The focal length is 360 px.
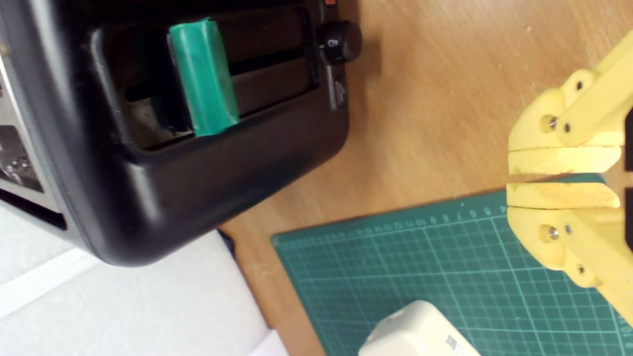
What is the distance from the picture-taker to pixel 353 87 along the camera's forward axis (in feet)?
1.356

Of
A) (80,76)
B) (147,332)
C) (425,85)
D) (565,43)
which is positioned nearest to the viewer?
(80,76)

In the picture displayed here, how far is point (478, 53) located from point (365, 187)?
19.2 centimetres

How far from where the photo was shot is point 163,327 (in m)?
0.594

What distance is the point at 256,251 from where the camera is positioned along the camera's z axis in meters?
0.660

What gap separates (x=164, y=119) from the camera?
9.14 inches

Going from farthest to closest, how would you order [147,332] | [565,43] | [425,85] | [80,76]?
[147,332] → [425,85] → [565,43] → [80,76]

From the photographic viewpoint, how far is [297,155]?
32.9cm

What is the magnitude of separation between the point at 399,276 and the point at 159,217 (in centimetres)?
33.2

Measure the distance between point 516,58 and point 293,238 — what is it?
15.06 inches

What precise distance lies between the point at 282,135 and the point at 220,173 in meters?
0.069

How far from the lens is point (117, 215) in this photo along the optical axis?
0.226 metres

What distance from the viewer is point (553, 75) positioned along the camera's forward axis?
29.7 centimetres

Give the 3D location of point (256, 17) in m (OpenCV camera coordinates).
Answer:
(-0.036, -0.122, 0.271)

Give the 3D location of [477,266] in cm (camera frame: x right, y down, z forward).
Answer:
(18.4, 8.8, 40.0)

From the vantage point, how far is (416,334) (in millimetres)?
422

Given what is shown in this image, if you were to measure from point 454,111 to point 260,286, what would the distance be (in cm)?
48.5

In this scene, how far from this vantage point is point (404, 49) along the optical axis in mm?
362

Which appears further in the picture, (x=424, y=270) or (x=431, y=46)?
(x=424, y=270)

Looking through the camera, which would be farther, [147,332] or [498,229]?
[147,332]

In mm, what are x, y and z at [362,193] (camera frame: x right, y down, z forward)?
(71, 11, 462)

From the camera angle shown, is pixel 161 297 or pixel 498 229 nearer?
pixel 498 229

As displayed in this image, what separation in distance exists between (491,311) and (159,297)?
484 mm
